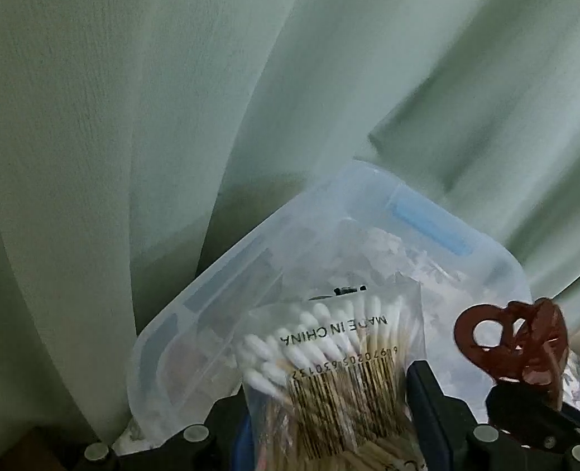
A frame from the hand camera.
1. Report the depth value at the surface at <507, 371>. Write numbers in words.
Eleven centimetres.
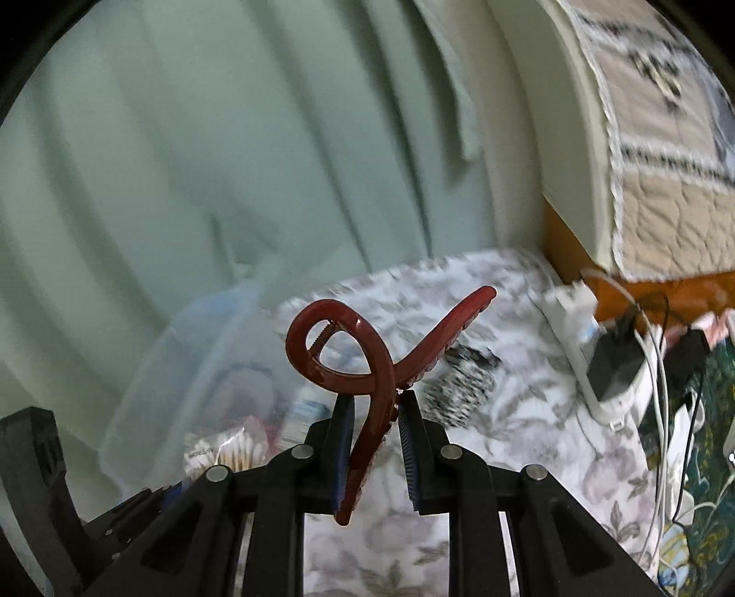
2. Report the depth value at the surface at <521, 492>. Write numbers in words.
Six centimetres.
